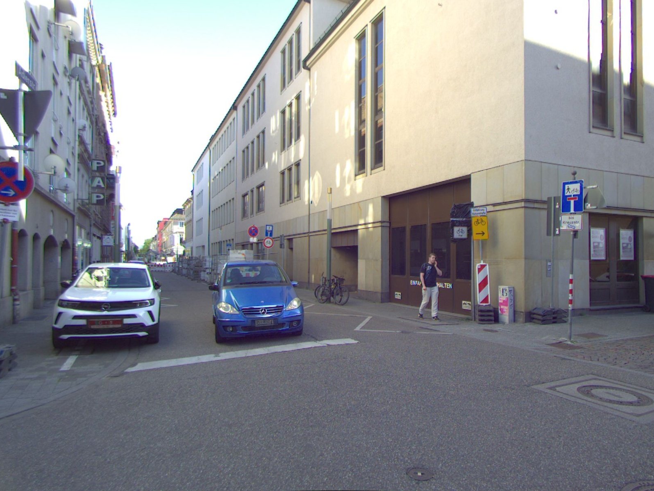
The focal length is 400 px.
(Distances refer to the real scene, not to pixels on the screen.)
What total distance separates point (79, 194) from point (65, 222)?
475 cm

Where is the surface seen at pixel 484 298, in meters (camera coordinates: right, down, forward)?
(4.23, 1.37, 10.62)

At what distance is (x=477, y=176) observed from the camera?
438 inches

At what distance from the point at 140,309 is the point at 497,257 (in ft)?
28.5

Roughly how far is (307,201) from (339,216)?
3965mm

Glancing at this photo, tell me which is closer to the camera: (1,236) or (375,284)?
(1,236)

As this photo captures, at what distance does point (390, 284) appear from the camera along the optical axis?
1595cm

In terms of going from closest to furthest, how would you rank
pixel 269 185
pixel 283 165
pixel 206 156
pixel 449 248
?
pixel 449 248, pixel 283 165, pixel 269 185, pixel 206 156

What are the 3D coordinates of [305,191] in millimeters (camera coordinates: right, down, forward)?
(-1183, -2953, 23036)

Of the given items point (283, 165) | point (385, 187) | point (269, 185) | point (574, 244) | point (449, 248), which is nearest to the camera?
point (574, 244)

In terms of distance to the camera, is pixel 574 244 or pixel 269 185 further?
pixel 269 185

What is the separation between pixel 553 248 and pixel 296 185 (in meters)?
16.9

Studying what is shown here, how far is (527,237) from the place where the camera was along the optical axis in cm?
1011

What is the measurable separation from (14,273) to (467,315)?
12715 mm

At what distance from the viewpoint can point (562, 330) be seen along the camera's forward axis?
862 centimetres

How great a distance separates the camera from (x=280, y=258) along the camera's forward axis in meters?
26.9

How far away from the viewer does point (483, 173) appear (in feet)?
36.2

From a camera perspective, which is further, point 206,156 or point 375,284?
point 206,156

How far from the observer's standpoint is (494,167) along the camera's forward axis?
10816 millimetres

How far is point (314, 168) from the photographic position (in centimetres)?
2193

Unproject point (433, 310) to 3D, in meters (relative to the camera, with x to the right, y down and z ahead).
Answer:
(2.98, 1.72, 11.08)

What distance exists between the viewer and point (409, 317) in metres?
10.7

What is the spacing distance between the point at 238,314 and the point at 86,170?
22.1 meters
